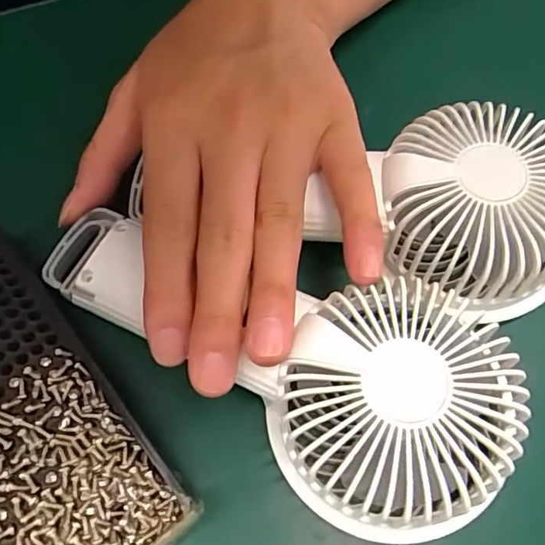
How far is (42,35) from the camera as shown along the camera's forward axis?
0.298m

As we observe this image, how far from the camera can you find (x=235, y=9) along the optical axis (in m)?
0.217

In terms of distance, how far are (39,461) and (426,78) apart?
1.843ft

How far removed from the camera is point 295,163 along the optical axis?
19.8cm

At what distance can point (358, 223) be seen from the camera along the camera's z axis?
0.185m

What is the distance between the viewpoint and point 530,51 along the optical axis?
49.8 centimetres

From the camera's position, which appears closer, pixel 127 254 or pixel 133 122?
pixel 127 254

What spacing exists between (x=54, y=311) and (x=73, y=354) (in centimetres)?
2.0

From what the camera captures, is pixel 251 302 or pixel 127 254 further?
pixel 127 254

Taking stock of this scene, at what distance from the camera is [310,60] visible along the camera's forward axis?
21.7 cm

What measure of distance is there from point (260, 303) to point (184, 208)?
43 mm

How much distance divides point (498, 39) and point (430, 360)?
1.573 ft

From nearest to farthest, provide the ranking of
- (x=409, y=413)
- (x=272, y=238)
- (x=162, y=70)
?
(x=409, y=413), (x=272, y=238), (x=162, y=70)

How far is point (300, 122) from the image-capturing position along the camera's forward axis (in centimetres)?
20.1

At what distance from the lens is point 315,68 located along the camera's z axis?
0.218 meters

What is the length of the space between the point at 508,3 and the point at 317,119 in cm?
44.1

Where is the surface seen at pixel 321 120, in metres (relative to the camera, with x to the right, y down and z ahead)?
(0.019, -0.058, 0.204)

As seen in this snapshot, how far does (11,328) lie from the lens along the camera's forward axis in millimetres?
202

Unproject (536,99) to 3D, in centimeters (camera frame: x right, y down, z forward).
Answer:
(24.1, -15.8, 48.8)

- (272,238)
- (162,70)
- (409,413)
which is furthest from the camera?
(162,70)

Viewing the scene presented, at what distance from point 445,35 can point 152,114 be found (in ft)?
1.627

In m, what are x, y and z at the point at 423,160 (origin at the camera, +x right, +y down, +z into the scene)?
(0.058, -0.043, 0.208)

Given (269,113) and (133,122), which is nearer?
(269,113)
